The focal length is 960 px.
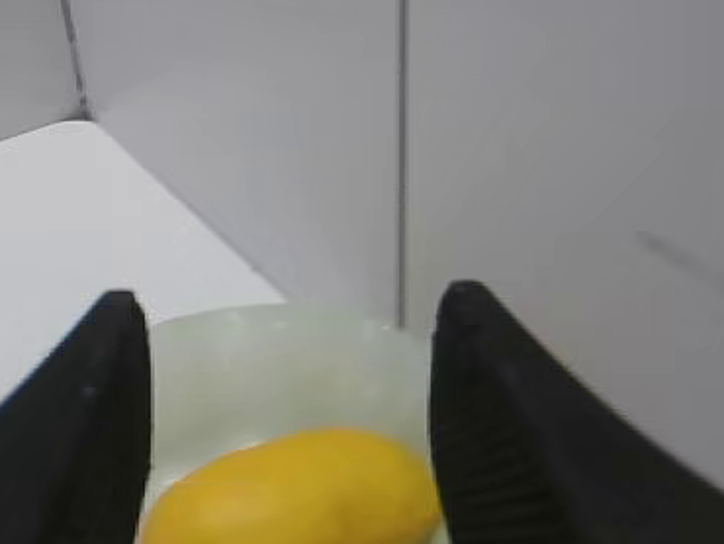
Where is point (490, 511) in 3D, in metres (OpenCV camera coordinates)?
(0.013, 0.023, 0.100)

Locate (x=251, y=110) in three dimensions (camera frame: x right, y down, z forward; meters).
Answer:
(-0.060, -0.088, 0.514)

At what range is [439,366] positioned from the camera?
0.389 feet

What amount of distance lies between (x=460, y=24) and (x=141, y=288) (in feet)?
1.02

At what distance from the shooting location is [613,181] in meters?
0.31

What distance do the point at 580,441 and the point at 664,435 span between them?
269 mm

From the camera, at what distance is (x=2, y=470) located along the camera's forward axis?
0.08 metres

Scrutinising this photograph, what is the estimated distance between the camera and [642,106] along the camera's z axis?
28.9 cm

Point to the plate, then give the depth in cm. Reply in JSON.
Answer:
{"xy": [263, 364], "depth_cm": 47.2}

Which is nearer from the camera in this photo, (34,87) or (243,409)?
(243,409)

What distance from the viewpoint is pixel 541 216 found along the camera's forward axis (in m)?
0.35

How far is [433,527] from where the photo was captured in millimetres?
417

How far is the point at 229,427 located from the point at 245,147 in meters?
0.16

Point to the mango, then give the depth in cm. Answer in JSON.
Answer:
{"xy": [284, 523], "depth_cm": 37.9}

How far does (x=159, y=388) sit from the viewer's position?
18.09 inches

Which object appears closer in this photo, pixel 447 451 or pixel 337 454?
pixel 447 451

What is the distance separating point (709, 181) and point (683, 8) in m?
0.05

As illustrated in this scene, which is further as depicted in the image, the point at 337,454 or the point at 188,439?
the point at 188,439

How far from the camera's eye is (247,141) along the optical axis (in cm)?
53.4
